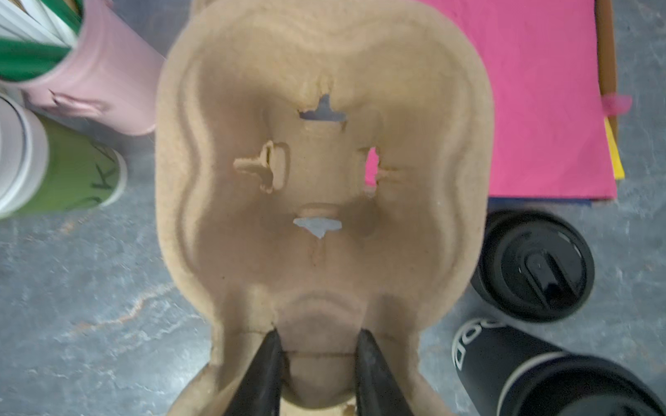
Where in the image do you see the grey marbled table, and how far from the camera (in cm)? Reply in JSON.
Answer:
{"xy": [44, 314], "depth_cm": 28.4}

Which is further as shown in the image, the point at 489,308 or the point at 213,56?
the point at 489,308

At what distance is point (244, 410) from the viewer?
0.064 meters

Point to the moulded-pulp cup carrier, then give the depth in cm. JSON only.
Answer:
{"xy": [323, 78], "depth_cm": 11.2}

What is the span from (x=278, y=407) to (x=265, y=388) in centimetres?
2.0

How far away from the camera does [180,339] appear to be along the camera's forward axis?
28.2cm

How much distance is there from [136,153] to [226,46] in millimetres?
269

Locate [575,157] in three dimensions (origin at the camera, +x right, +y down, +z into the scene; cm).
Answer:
(19.3, -3.8, 23.2)

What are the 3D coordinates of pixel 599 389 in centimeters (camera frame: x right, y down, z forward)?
(13.9, 8.9, 16.1)

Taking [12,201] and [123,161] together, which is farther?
[123,161]

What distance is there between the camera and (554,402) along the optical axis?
0.163m

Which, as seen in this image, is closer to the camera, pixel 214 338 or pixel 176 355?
pixel 214 338

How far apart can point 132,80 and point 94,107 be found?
37mm

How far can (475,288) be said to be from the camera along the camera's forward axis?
28.0 cm

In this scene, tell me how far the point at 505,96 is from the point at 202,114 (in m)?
0.246

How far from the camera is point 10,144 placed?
0.550 feet

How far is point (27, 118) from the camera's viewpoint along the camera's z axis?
7.06 inches

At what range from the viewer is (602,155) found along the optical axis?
0.229 m

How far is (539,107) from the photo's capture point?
0.237 m
